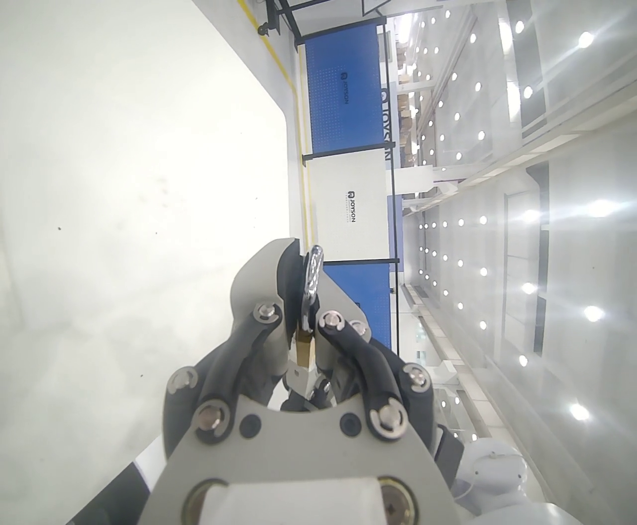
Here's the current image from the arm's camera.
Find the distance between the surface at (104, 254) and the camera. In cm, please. 22.0 cm
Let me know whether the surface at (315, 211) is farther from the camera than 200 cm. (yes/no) Yes
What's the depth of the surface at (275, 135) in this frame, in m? 0.639 m
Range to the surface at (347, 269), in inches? 125.3 in
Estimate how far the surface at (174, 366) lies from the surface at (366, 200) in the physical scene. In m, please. 2.967 m
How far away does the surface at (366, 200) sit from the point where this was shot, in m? 2.988 m
